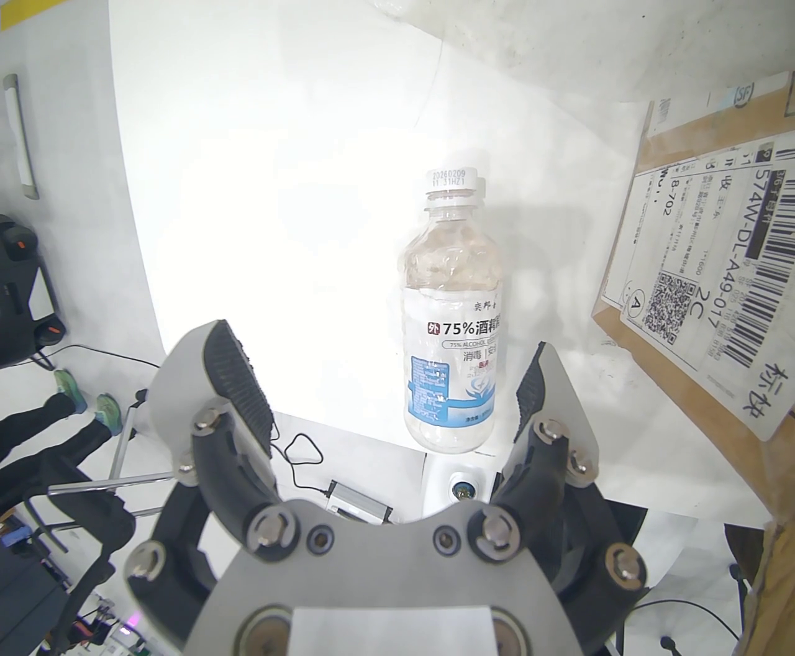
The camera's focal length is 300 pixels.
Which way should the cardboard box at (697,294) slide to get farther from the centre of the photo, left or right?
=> right
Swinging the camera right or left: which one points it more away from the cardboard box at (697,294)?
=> left
